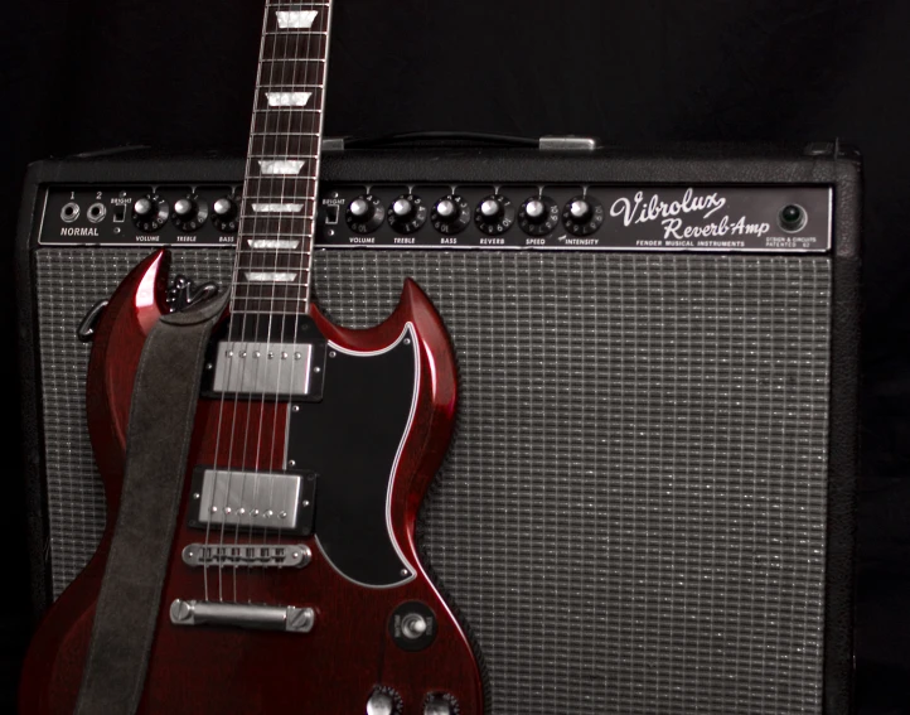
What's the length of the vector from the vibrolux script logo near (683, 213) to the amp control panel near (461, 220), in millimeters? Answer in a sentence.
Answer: The amp control panel near (461, 220) lies at a distance from the vibrolux script logo near (683, 213) of about 174 mm.
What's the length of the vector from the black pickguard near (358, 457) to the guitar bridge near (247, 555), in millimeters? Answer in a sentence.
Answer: The guitar bridge near (247, 555) lies at a distance from the black pickguard near (358, 457) of about 113 mm.
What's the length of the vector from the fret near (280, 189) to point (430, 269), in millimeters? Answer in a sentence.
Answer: Point (430, 269) lies at a distance from the fret near (280, 189) of about 137 mm.
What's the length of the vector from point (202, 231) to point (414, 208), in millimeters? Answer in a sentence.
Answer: Point (414, 208) lies at a distance from point (202, 231) of about 182 mm.
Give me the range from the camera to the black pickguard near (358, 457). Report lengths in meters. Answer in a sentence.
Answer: The camera sees the black pickguard near (358, 457) at a depth of 1.490 m.
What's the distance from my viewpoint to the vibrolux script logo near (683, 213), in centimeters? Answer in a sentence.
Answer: Looking through the camera, the vibrolux script logo near (683, 213) is about 149.1 cm away.
